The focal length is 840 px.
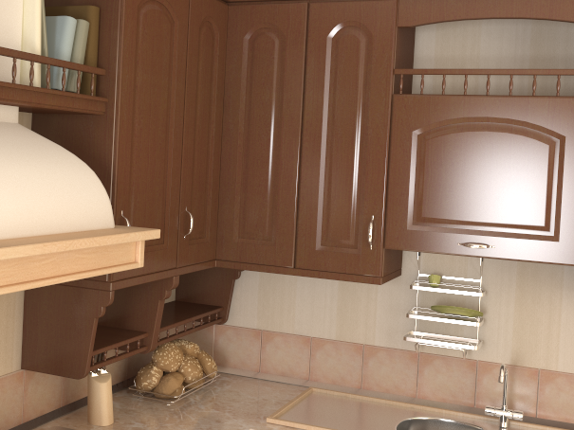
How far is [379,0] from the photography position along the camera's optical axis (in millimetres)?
2780

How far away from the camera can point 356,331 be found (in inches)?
125

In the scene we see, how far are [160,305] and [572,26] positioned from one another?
1.65m

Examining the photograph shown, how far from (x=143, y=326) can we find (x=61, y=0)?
1.08 meters

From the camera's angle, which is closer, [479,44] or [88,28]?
[88,28]

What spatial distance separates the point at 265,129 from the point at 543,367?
4.08 feet

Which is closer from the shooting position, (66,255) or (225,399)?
(66,255)

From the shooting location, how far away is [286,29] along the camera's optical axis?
289cm

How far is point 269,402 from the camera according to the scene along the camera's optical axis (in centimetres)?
298

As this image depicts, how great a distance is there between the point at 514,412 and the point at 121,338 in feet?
4.28

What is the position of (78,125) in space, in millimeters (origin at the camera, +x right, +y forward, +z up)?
(-599, 2373, 257)

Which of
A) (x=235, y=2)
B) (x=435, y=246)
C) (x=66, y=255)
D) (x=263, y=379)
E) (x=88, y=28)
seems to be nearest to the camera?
(x=66, y=255)

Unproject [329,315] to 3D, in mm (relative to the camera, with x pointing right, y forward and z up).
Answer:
(158, 3204, -379)

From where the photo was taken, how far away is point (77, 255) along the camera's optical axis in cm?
199

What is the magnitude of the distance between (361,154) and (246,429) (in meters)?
0.97

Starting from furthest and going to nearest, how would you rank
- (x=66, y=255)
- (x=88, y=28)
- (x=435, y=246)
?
(x=435, y=246) → (x=88, y=28) → (x=66, y=255)

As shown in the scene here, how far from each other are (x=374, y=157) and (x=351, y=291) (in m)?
0.60

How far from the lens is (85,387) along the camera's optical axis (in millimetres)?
2807

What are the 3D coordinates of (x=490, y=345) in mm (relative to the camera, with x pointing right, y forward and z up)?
(701, 3010, -451)

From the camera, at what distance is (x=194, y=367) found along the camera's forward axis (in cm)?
298

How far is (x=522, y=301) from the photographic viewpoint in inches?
117

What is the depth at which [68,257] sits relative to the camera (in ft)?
6.42

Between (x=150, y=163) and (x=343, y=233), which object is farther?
(x=343, y=233)
